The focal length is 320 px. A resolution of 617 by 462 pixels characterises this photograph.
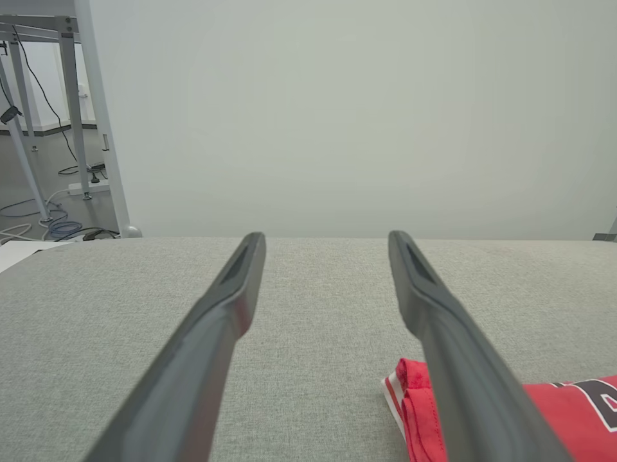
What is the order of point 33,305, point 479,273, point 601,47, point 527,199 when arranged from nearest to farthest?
point 33,305 → point 479,273 → point 601,47 → point 527,199

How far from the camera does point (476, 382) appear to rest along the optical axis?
0.197 ft

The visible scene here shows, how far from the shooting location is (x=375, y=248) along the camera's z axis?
1.568ft

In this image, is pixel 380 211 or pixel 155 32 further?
pixel 380 211

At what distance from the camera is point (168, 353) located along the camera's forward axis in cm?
6.5

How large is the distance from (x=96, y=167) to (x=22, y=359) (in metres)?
1.699

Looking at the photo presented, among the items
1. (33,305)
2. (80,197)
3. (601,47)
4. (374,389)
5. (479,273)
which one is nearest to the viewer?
(374,389)

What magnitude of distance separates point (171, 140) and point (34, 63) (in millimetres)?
2655

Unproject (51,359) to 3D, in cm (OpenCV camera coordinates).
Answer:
(-22.4, 11.2, 27.3)

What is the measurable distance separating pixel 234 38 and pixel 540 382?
670mm

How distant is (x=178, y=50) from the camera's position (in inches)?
22.75

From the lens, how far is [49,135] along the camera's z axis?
2.539m

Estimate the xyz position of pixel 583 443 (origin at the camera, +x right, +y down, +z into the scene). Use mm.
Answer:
(183, 142, 197)

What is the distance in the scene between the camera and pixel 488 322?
13.01 inches

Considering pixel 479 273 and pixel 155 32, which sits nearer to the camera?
pixel 479 273

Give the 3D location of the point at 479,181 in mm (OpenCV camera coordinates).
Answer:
(388, -112, 696)

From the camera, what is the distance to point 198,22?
21.90 inches

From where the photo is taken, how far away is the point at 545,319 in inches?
13.32

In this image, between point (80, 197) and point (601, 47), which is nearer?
point (601, 47)

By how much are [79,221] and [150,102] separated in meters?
0.960

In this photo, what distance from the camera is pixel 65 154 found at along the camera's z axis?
6.899 ft

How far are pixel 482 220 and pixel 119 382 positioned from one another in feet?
2.515

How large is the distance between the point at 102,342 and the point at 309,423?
202 millimetres
